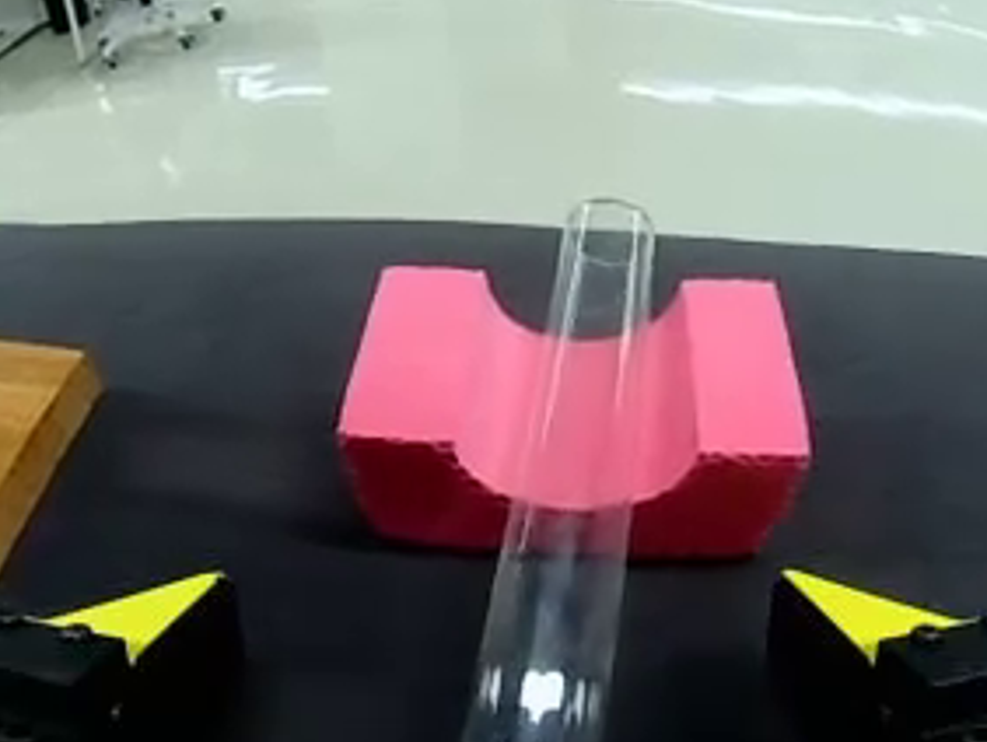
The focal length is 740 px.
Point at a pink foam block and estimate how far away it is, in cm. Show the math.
Position in the image: (449, 369)
Endpoints: (345, 404), (803, 423)
Size in pixels = sqrt((803 - 345)**2 + (423 - 404)**2) = 458 px
True size ~ 7.8 cm
Distance from the camera = focal length * true size / size in pixels = 740 * 7.8 / 458 = 12.6 cm
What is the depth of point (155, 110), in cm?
216.3
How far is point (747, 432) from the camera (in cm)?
11.8
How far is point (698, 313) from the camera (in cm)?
13.7
